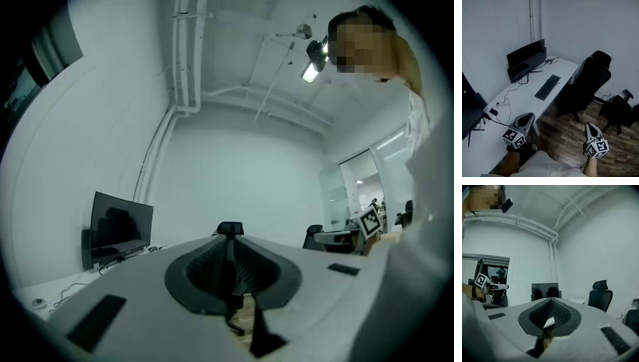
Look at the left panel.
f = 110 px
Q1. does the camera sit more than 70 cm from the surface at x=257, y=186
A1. yes

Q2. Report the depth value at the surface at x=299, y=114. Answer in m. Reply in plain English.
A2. The range from the camera to the surface at x=299, y=114 is 2.212 m.

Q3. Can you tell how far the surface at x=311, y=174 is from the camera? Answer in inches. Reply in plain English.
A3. Along the camera's viewing axis, the surface at x=311, y=174 is 82.0 in out.

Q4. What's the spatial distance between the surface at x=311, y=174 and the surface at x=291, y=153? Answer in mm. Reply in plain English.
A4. As the crow flies, the surface at x=311, y=174 to the surface at x=291, y=153 is 692 mm.

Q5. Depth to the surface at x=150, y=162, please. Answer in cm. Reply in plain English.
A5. The surface at x=150, y=162 has a depth from the camera of 104.5 cm.

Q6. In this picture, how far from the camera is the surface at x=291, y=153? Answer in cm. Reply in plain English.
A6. In camera coordinates, the surface at x=291, y=153 has a depth of 214.6 cm.

